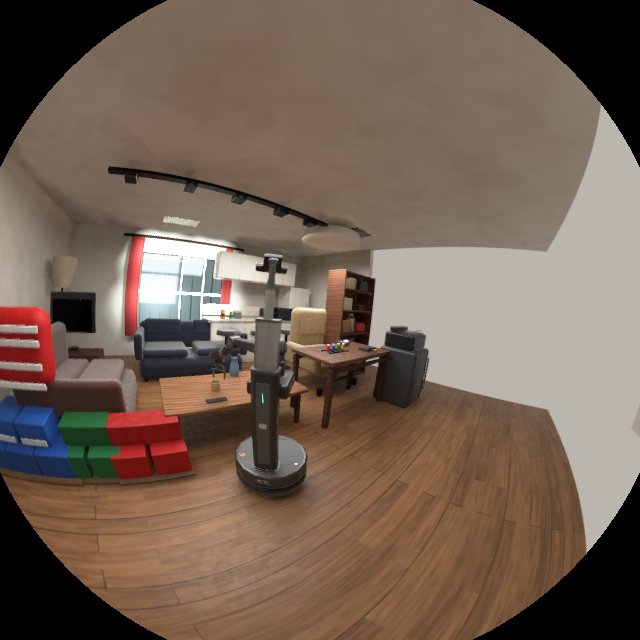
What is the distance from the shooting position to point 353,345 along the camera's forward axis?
10.286ft

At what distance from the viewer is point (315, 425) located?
7.373ft

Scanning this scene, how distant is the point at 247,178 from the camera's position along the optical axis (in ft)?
6.140

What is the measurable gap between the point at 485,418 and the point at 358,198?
11.509ft

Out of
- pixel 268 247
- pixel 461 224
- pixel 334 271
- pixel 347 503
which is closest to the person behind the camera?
pixel 347 503

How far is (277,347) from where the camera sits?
1113 millimetres

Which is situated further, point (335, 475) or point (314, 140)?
point (335, 475)

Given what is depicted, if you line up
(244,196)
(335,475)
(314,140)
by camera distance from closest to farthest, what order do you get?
1. (314,140)
2. (335,475)
3. (244,196)

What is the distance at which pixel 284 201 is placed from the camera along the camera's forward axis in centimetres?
247.8

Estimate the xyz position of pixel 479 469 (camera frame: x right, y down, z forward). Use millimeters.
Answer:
(1540, 1443, 1288)

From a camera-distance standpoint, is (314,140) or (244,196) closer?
(314,140)

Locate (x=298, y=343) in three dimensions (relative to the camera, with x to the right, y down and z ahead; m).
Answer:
(-0.357, 0.391, 3.527)

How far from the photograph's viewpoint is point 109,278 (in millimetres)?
2734

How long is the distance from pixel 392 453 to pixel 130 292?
498.5 centimetres

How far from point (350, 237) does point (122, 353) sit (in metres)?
5.002

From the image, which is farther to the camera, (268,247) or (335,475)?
(268,247)

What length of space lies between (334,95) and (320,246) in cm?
291.6

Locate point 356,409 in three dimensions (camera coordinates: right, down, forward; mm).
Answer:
(499, 1224, 2722)

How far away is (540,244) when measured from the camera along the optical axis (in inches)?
71.56

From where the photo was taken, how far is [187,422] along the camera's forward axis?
1819 millimetres

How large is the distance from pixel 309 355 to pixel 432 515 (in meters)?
1.975

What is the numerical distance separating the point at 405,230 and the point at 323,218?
4.285 ft

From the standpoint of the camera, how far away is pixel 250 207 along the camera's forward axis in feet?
8.771
